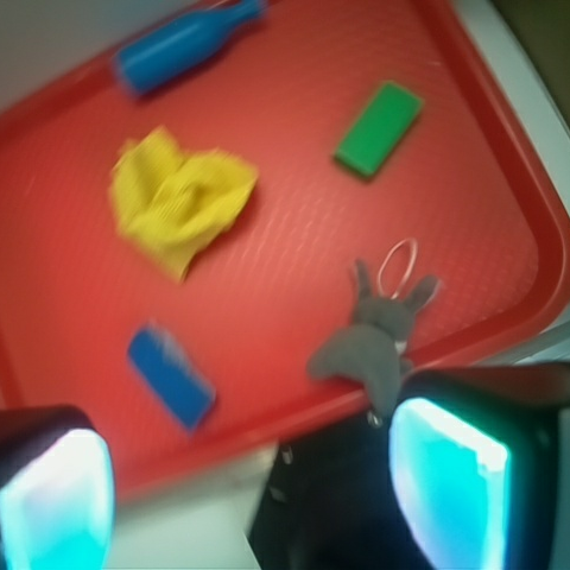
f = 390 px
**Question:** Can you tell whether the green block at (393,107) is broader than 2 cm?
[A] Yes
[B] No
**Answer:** A

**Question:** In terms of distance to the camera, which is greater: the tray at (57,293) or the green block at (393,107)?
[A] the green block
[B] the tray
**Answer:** B

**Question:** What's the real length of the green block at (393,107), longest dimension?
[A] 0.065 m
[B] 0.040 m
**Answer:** A

